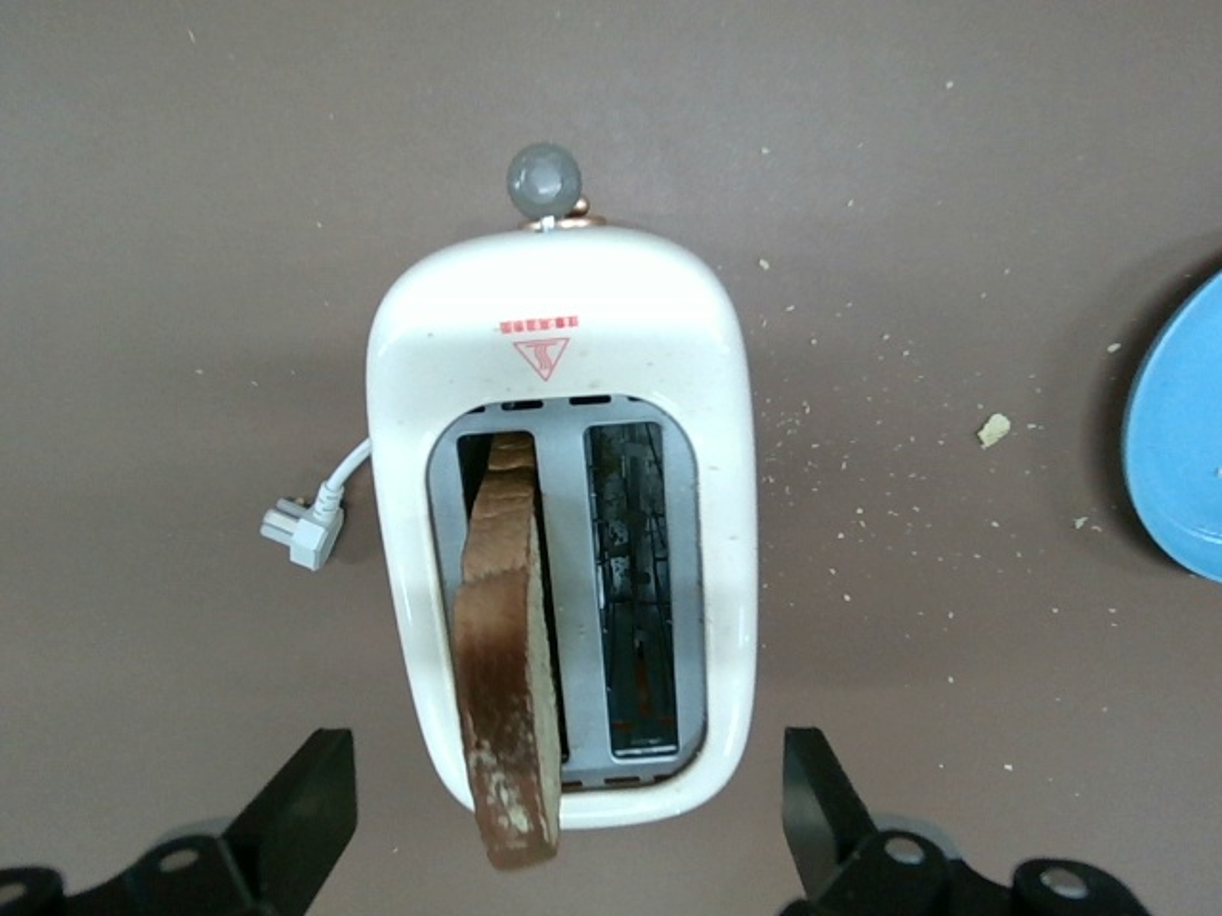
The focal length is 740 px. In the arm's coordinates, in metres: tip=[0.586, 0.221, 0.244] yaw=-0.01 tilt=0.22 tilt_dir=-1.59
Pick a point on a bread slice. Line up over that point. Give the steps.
Bread slice: at (503, 657)
Where the gripper would land: (586, 566)
Offset right in the image ≈ -0.019 m
Offset up in the image ≈ 0.006 m, ignoring height (the point only appears below the landing spot because of the viewpoint)
Image right, in the arm's axes = (cos(yaw), sin(yaw)) = (cos(-0.01), sin(-0.01)) = (1.000, -0.010)
Image up, in the arm's axes = (-sin(yaw), cos(yaw)) = (0.010, 1.000)
Move = offset right · image right + offset up · image up = -0.019 · (1.000, -0.010) + 0.006 · (0.010, 1.000) = (-0.019, 0.006) m
New position = tip + move = (0.586, 0.221) + (-0.019, 0.006) = (0.567, 0.227) m
Distance to move = √((-0.019)² + 0.006²) = 0.01992 m
Lined up before the move (within 0.02 m)? 0.01992 < 0.02, so yes
